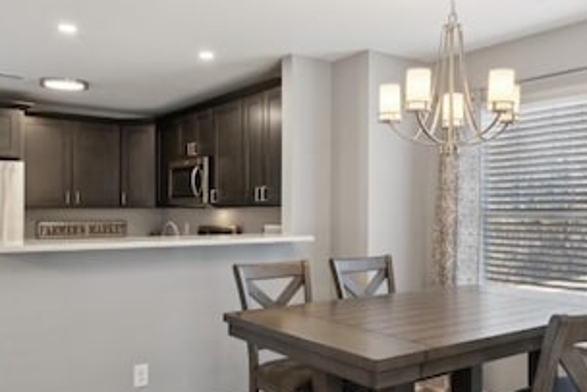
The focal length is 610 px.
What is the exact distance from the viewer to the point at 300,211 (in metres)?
4.31

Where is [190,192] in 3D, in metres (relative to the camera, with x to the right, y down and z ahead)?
(-0.95, -0.03, 5.72)

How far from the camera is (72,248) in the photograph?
127 inches

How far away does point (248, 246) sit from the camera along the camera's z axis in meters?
4.01

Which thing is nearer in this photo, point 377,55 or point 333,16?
point 333,16

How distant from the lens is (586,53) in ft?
11.4

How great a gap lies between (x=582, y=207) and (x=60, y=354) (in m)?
3.08

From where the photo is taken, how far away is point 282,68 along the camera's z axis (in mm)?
4408

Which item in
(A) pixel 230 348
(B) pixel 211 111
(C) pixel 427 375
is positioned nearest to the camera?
(C) pixel 427 375

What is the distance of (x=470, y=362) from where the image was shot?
6.74 ft

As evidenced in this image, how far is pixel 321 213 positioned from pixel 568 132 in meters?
1.74

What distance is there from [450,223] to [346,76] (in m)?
1.27

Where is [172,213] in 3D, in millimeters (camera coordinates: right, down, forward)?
(-1360, 204, 7004)

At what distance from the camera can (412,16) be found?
11.2 ft

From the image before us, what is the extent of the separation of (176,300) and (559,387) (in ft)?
7.27

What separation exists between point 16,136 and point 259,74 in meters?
2.32

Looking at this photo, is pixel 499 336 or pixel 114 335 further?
pixel 114 335

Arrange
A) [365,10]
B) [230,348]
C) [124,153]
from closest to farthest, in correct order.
[365,10] → [230,348] → [124,153]

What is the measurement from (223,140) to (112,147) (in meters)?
1.70

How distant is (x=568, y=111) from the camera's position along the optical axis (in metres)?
3.63

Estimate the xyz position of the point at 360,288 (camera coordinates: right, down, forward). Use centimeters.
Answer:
(44, 61, 398)

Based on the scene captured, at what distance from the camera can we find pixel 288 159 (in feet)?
14.2
